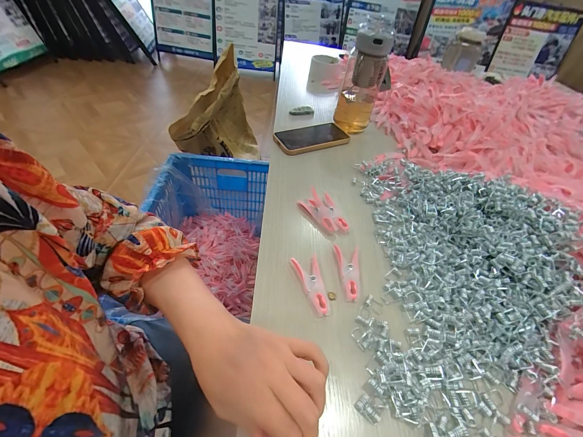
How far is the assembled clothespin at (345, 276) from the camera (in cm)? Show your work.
Opposite edges: (334, 245), (354, 301)
True span ≈ 7.8 cm
Span in the image = √((354 - 334)² + (301 - 245)²) = 59 px
Focal length ≈ 260 px
Distance = focal length × true span / span in the image = 260 × 7.8 / 59 = 34.4 cm
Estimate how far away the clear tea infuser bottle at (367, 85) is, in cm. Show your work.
Opposite edges: (382, 27), (347, 134)
True span ≈ 23.8 cm
Span in the image = √((382 - 347)² + (134 - 27)²) = 113 px
Distance = focal length × true span / span in the image = 260 × 23.8 / 113 = 54.8 cm
